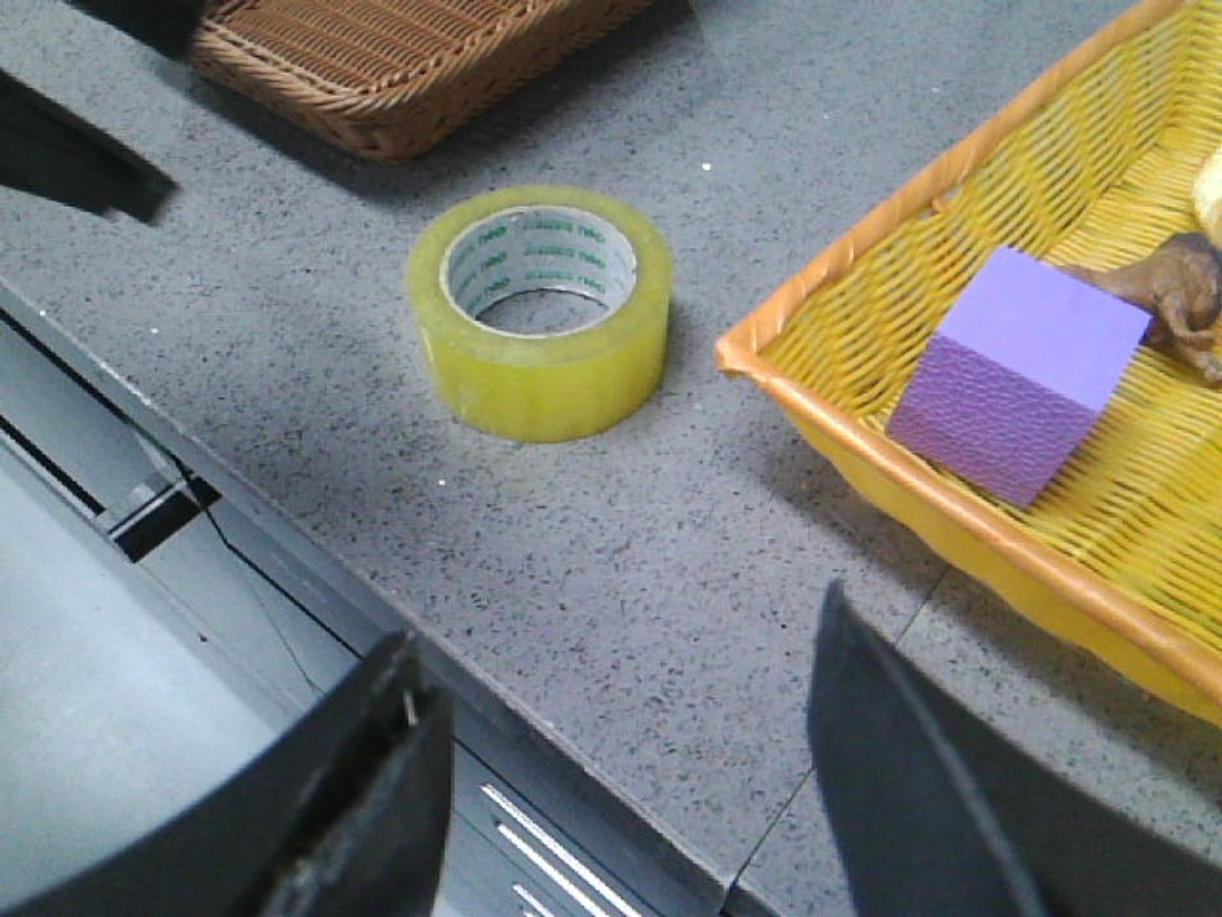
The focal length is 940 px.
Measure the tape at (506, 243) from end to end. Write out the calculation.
Physical span ≈ 10.1 cm
Opposite edges: (415, 313), (667, 313)
Span in the image = 667 − 415 = 252 px
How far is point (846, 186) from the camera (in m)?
0.501
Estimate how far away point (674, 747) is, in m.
0.315
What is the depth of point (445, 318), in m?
0.373
